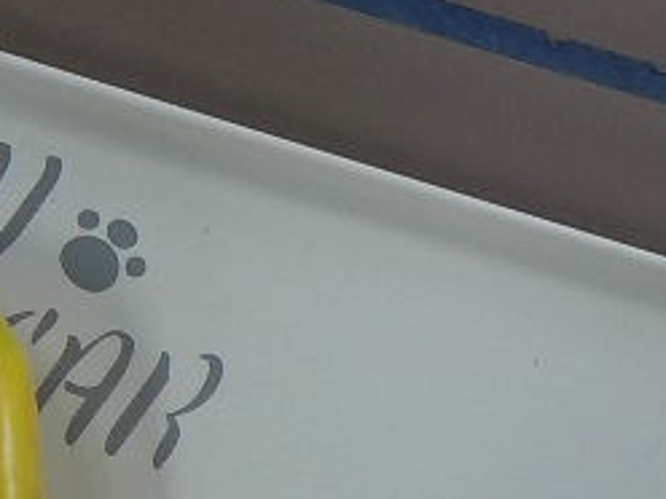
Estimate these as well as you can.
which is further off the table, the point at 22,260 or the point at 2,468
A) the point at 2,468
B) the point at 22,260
A) the point at 2,468
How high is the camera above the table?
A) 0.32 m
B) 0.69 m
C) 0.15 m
A) 0.32 m
